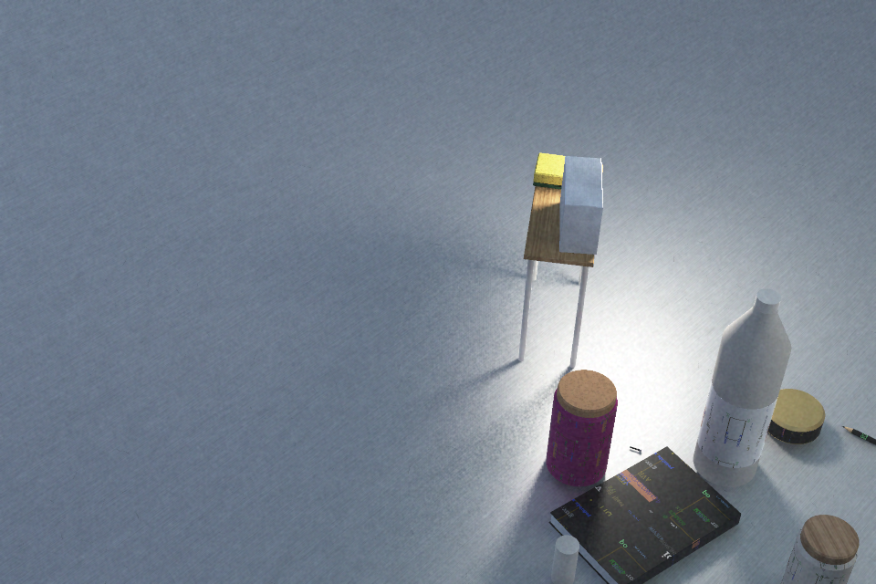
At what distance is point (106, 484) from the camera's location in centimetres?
169.1

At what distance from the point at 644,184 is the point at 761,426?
28.01 inches

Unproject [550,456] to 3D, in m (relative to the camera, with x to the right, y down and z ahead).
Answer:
(0.154, 0.225, 1.702)

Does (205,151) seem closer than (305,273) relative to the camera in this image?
No

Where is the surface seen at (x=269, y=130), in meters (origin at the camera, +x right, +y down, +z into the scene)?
(-0.318, -0.306, 2.350)

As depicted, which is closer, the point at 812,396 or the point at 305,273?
the point at 812,396

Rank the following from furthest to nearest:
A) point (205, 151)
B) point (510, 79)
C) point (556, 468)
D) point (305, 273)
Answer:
point (510, 79) → point (205, 151) → point (305, 273) → point (556, 468)

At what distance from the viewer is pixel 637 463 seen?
1717 millimetres

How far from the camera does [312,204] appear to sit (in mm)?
2177

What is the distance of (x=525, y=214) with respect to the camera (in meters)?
2.171

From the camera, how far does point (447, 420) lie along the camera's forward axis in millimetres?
1798

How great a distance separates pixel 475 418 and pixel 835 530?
535mm

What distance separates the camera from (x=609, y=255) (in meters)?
2.093

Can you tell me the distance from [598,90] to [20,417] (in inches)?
50.99

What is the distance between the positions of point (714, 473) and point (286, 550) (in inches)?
23.18

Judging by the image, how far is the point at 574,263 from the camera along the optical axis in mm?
1730

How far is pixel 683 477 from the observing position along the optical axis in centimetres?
169.9
